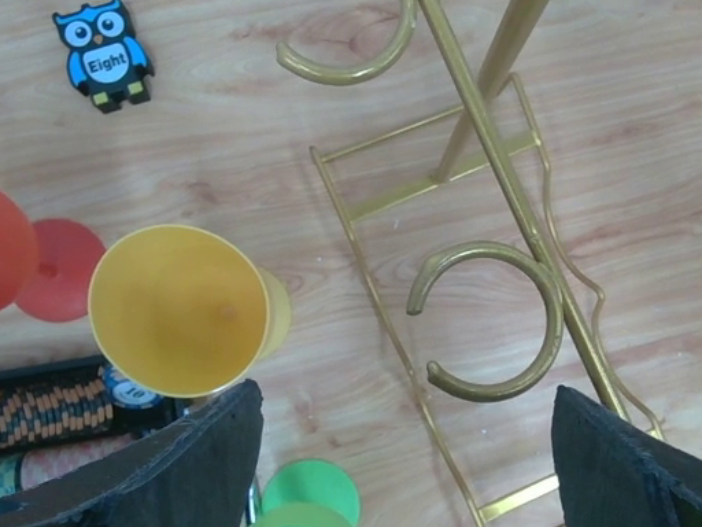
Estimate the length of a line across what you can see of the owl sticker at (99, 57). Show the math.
True size ≈ 5.2 cm
Edges: (67, 68), (139, 45)
Apparent size = √((139 - 67)² + (68 - 45)²) = 76 px
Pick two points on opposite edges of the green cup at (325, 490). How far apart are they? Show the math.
True size ≈ 6.7 cm
Edges: (269, 482), (358, 496)
Apparent size = √((358 - 269)² + (496 - 482)²) = 90 px
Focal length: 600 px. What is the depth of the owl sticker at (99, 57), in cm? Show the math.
Distance from the camera = focal length · true size / apparent size = 600 · 5.2 / 76 = 41.1 cm
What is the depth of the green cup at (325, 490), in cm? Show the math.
Distance from the camera = focal length · true size / apparent size = 600 · 6.7 / 90 = 44.7 cm
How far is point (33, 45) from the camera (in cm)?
42.5
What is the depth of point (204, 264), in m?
0.344
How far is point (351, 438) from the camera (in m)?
0.455
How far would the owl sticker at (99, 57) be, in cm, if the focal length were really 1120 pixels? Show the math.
Distance from the camera = focal length · true size / apparent size = 1120 · 5.2 / 76 = 76.6 cm
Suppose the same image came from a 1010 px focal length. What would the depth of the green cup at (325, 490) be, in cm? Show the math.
Distance from the camera = focal length · true size / apparent size = 1010 · 6.7 / 90 = 75.2 cm
